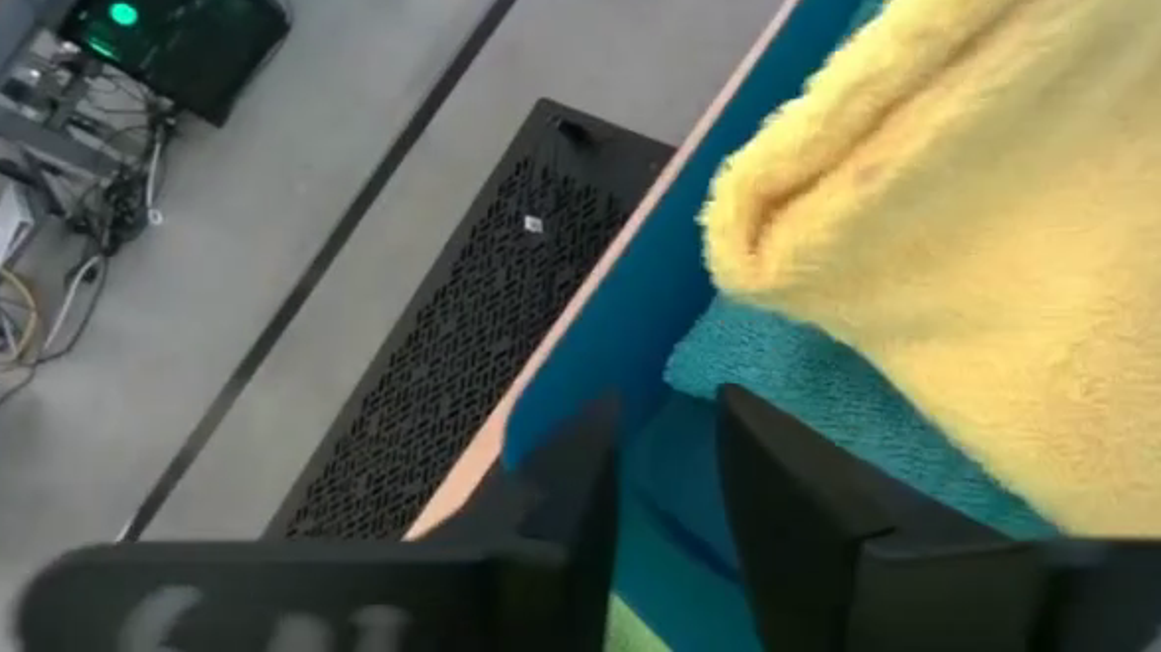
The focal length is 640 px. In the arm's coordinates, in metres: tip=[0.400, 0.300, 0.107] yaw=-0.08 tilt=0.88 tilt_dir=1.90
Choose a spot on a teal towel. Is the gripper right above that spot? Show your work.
Teal towel: pixel (745, 346)
Where the gripper would land: (872, 549)
Gap right in the image ≈ -0.001 m
Gap up in the image ≈ 0.037 m
Image right, in the arm's axes = (cos(yaw), sin(yaw)) = (cos(-0.08), sin(-0.08)) = (0.997, -0.080)
Image up, in the arm's axes = (-sin(yaw), cos(yaw)) = (0.080, 0.997)
Move = gap right · image right + gap up · image up = -0.001 · (0.997, -0.080) + 0.037 · (0.080, 0.997) = (0.002, 0.037) m
Target = tip + move = (0.400, 0.300) + (0.002, 0.037) = (0.402, 0.337) m
Length of the move = √(0.002² + 0.037²) = 0.037 m
Lined up (within 0.02 m)? 0.037 ≥ 0.02, so no
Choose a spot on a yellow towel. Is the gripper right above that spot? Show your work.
Yellow towel: pixel (968, 208)
Where the gripper would land: (872, 549)
Gap right in the image ≈ 0.057 m
Gap up in the image ≈ 0.044 m
Image right, in the arm's axes = (cos(yaw), sin(yaw)) = (cos(-0.08), sin(-0.08)) = (0.997, -0.080)
Image up, in the arm's axes = (-sin(yaw), cos(yaw)) = (0.080, 0.997)
Move = gap right · image right + gap up · image up = 0.057 · (0.997, -0.080) + 0.044 · (0.080, 0.997) = (0.060, 0.039) m
Target = tip + move = (0.400, 0.300) + (0.060, 0.039) = (0.460, 0.339) m
Length of the move = √(0.060² + 0.039²) = 0.072 m
Lined up (within 0.02 m)? 0.072 ≥ 0.02, so no
